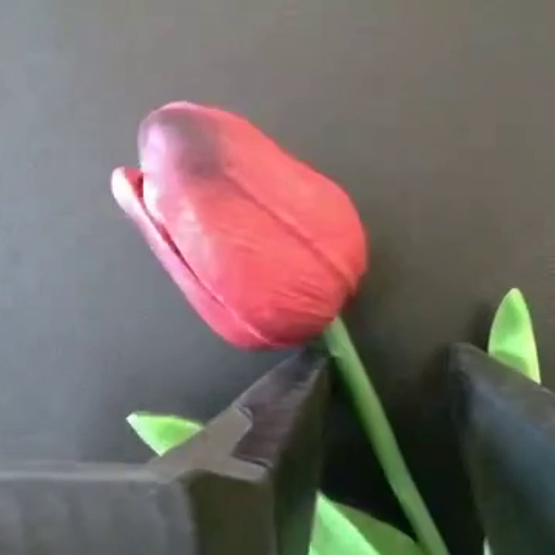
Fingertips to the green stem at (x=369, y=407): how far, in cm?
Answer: 1.6 cm
